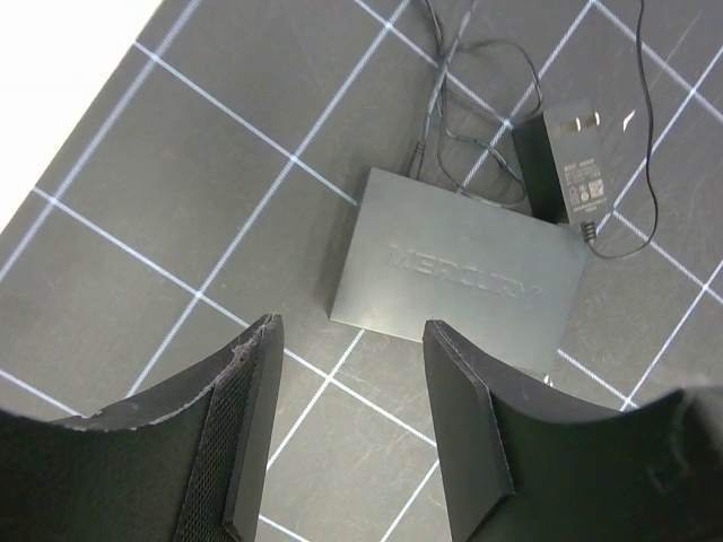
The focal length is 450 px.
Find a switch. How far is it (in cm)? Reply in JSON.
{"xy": [452, 265], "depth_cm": 29.2}
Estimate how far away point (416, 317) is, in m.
0.289
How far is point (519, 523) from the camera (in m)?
0.070
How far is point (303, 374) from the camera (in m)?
0.302
